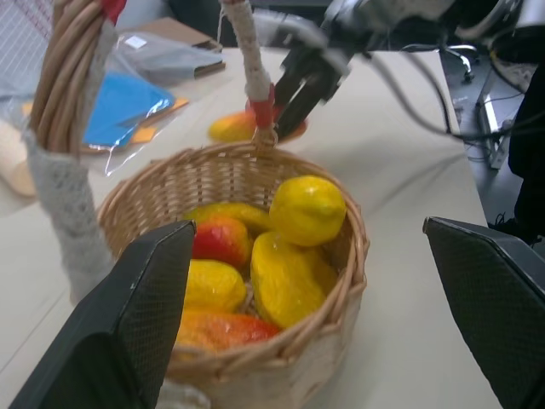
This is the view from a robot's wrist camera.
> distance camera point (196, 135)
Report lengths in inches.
20.3
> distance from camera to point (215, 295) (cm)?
25.2
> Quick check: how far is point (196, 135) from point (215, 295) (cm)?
32.6
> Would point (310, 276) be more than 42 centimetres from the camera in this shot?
no
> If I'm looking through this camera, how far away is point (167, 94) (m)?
0.558
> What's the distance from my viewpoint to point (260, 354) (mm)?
152
